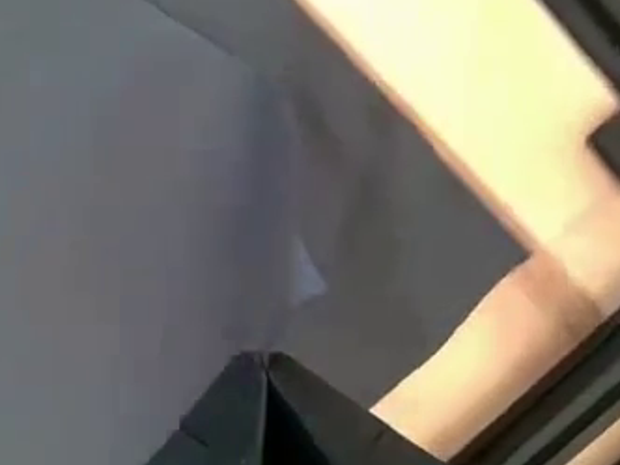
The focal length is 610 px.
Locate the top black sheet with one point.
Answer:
[254, 340]

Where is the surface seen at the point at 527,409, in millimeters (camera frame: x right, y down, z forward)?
(85, 71, 250)

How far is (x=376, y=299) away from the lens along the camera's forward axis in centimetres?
23.4

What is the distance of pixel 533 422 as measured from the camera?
0.812ft

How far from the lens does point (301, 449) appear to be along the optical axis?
7.6 cm

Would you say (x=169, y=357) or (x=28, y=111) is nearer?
(x=28, y=111)

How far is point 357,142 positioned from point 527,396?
125 millimetres

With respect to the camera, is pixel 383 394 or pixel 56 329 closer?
pixel 56 329

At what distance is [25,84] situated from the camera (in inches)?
7.53

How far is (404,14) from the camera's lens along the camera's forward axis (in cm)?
21.2

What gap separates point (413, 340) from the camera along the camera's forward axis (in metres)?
0.242

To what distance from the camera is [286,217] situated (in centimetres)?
21.9

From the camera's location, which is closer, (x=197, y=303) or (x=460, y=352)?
(x=197, y=303)

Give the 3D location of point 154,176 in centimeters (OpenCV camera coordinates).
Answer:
(-5.4, -2.0, 20.7)

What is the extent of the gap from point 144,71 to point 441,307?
0.457 feet

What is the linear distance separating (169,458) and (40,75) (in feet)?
0.545

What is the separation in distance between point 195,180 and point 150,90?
0.110 feet

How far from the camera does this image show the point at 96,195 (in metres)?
0.204
